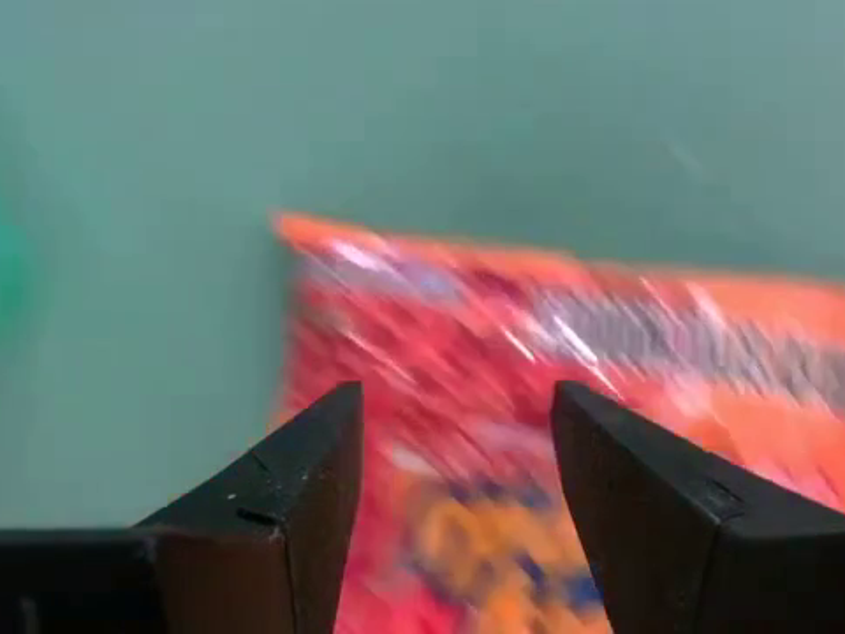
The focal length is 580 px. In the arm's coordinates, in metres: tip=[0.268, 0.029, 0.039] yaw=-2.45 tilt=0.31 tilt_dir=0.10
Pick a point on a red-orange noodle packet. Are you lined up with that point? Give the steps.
Red-orange noodle packet: pixel (615, 377)
Going straight down, the gripper lands at: (485, 398)
Gap right in the image ≈ 0.026 m
Gap up in the image ≈ 0.005 m
Image right, in the arm's axes = (cos(yaw), sin(yaw)) = (cos(-2.45), sin(-2.45)) = (-0.770, -0.638)
Image up, in the arm's axes = (-sin(yaw), cos(yaw)) = (0.638, -0.770)
Move = gap right × image right + gap up × image up = 0.026 × (-0.770, -0.638) + 0.005 × (0.638, -0.770) = (-0.017, -0.020) m
Goal = tip + move = (0.268, 0.029) + (-0.017, -0.020) = (0.251, 0.009) m
Length of the move = √((-0.017)² + (-0.020)²) = 0.026 m
Lined up (within 0.02 m)? 0.026 ≥ 0.02, so no
